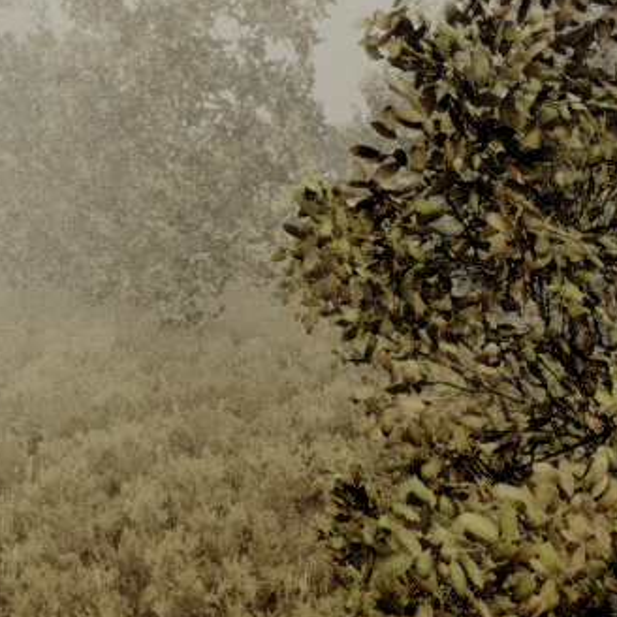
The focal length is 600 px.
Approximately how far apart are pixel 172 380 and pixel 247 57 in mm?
4758

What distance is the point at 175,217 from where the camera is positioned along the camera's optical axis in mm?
8160

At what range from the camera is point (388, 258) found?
1994 mm

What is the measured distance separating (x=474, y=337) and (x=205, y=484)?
15.4 feet

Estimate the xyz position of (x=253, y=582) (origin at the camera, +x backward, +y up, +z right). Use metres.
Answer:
(-5.09, -2.14, -0.46)

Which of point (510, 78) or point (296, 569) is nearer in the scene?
point (510, 78)

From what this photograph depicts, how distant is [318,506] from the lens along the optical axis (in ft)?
21.9

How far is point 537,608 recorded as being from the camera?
86 cm

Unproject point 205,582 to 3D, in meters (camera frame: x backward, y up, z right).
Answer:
(-5.42, -2.29, -0.89)

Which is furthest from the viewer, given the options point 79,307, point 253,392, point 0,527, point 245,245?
point 79,307

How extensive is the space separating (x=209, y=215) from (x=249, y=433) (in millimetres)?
3924

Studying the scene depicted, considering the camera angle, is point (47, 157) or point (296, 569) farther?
point (47, 157)

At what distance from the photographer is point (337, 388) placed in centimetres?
820

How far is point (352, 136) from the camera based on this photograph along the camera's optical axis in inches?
413

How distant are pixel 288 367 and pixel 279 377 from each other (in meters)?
0.51

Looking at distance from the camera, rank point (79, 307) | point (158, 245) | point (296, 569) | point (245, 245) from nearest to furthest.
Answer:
1. point (296, 569)
2. point (245, 245)
3. point (158, 245)
4. point (79, 307)

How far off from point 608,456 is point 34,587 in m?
5.11

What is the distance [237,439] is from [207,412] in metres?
0.49

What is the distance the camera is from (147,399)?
8.48m

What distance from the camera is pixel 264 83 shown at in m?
7.88

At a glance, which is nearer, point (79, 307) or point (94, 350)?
point (94, 350)

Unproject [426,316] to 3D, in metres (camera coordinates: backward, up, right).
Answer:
(-1.98, -0.02, 0.37)

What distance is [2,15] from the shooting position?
1147 inches
